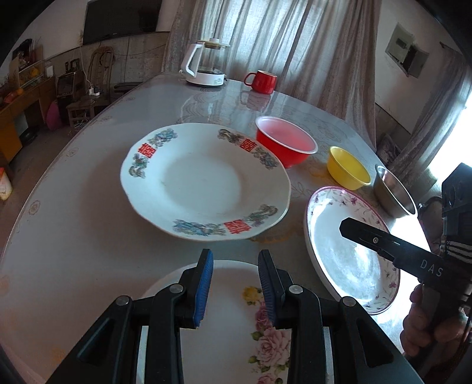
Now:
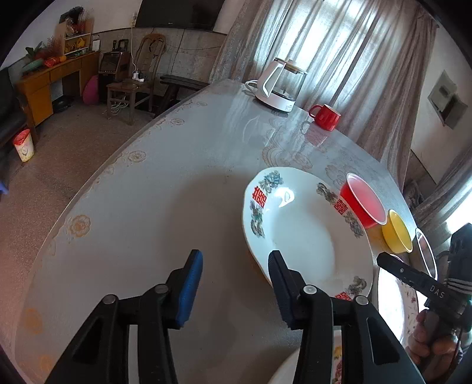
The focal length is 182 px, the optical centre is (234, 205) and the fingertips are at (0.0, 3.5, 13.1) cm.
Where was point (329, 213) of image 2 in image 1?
[235, 153]
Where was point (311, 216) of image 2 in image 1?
[214, 159]
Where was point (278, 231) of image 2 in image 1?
[171, 175]
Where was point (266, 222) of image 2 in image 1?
[154, 168]
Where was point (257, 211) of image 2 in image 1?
[141, 160]
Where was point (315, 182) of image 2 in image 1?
[216, 129]
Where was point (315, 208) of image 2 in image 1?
[218, 151]
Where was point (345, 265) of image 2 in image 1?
[253, 197]
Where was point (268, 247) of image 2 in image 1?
[150, 185]
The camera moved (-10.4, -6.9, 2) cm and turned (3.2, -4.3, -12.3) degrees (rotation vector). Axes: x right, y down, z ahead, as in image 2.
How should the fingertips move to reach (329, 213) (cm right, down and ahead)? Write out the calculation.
Match in image 1: (235, 153)
Lens distortion: too large to triangulate
Depth ≈ 24.0 cm
Right of the camera ≈ 13.9 cm
Down from the camera ≈ 1.1 cm
From the fingertips = (right, down, depth) - fingertips = (13.9, 1.1, 24.0) - (0.0, 3.5, 13.1) = (13.9, -2.4, 10.9) cm
Would closing now pinch that exact spot? no
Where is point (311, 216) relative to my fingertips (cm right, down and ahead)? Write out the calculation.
Match in image 1: (214, 159)
Lens distortion: too large to triangulate
Depth ≈ 23.9 cm
Right of the camera ≈ 11.0 cm
Down from the camera ≈ 1.5 cm
From the fingertips = (right, down, depth) - fingertips = (11.0, 1.5, 23.9) - (0.0, 3.5, 13.1) = (11.0, -2.0, 10.8) cm
Would closing now pinch that exact spot? no
